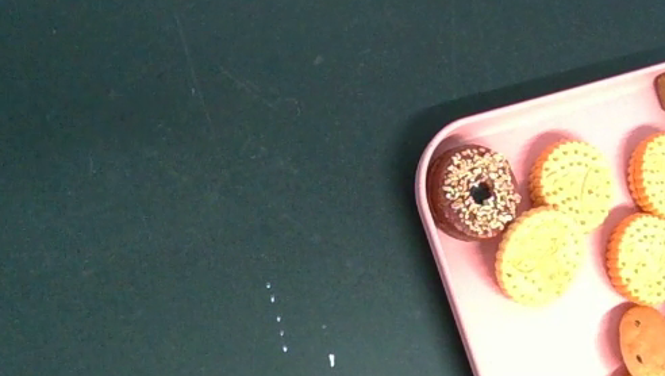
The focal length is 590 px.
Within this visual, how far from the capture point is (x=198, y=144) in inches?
9.71

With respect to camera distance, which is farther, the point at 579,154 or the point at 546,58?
the point at 546,58

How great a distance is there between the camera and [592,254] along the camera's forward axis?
28.8 cm

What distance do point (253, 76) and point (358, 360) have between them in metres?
0.129

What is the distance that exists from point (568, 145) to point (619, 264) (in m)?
0.066

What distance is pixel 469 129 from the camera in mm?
275

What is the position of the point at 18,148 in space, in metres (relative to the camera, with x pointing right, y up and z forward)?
(-0.113, 0.014, 0.230)

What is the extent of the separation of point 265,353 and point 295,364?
1.3cm

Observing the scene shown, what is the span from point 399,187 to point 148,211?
4.16 inches

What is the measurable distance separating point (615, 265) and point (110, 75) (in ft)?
0.804

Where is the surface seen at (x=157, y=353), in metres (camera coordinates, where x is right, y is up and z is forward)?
(-0.066, -0.063, 0.231)

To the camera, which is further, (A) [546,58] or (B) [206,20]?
(A) [546,58]

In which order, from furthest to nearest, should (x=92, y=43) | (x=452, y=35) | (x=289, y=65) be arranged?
(x=452, y=35)
(x=289, y=65)
(x=92, y=43)

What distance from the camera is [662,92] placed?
0.310 meters

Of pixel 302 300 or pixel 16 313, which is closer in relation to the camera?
pixel 16 313

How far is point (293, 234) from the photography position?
252mm

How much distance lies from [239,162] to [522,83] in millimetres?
148

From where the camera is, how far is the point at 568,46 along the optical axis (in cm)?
30.6

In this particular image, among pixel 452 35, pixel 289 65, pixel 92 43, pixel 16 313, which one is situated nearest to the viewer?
pixel 16 313

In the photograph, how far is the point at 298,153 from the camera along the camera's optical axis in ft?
0.844

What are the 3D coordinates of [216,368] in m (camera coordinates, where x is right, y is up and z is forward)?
(-0.045, -0.071, 0.235)

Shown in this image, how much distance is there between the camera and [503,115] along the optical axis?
276 millimetres

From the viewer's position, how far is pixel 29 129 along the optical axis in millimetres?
232
